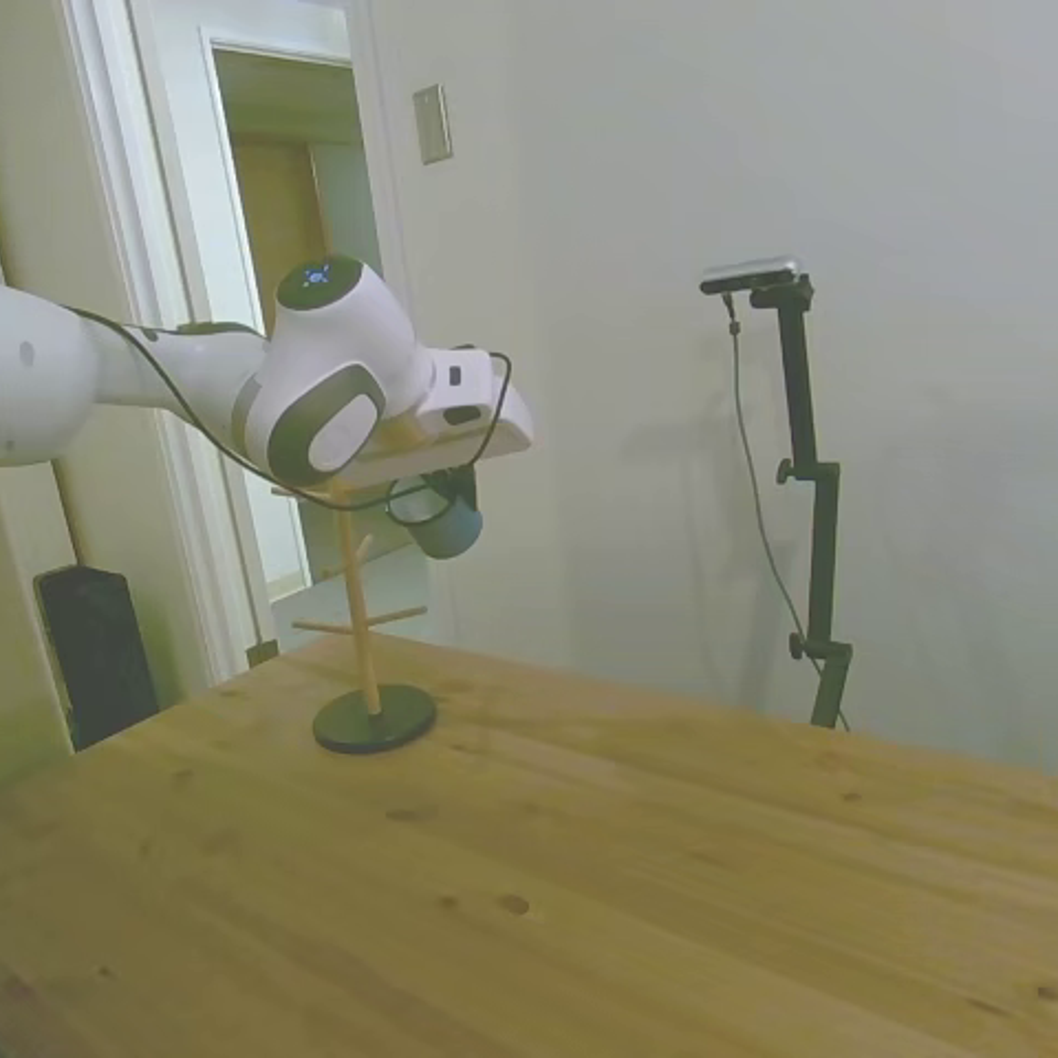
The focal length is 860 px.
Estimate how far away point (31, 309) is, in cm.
49.2
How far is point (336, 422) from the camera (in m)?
0.663
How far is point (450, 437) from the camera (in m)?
0.811
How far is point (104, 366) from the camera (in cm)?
63.0
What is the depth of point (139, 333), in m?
0.655
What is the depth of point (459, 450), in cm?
82.5
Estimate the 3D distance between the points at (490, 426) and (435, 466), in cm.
8.0
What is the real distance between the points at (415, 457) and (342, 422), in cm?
17.3
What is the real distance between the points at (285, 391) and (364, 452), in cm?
18.6
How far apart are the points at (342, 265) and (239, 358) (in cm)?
11.3
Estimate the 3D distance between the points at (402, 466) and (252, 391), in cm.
21.3
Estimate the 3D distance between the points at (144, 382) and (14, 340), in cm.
19.6
